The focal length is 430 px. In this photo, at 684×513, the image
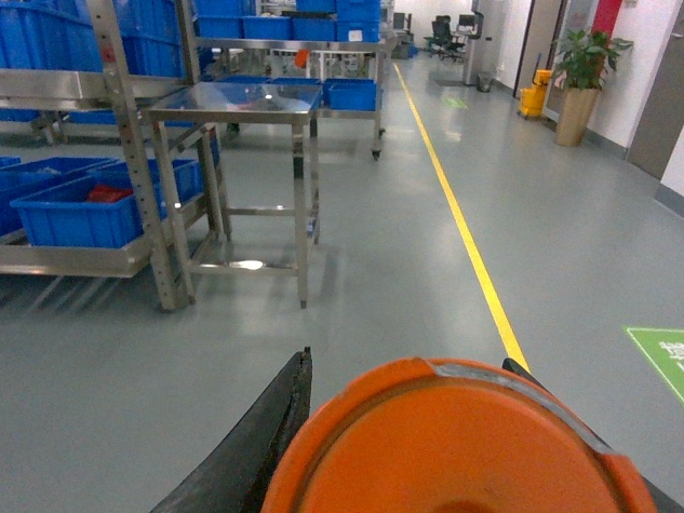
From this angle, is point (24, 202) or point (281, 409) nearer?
point (281, 409)

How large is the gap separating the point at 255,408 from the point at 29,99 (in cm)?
149.1

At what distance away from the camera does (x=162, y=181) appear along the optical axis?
5.073 feet

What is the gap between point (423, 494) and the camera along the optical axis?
2.58 inches

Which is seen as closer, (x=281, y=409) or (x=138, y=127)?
(x=281, y=409)

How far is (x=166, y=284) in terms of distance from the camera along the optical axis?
1680mm

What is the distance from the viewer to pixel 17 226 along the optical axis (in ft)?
5.338

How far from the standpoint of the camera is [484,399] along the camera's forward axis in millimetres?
68

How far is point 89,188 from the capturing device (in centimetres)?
181.4

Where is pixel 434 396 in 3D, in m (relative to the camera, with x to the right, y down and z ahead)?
(0.015, 0.023, 0.069)

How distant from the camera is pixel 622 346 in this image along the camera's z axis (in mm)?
1619

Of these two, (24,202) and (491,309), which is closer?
(24,202)

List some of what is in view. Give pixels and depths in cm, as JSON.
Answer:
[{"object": "orange cap", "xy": [457, 450], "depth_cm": 6.7}]

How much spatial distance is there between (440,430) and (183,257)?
1.749m

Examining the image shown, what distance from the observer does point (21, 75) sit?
1.186 m

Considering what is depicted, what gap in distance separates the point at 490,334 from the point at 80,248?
1.495m

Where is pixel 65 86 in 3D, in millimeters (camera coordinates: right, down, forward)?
(-746, -459, 1196)
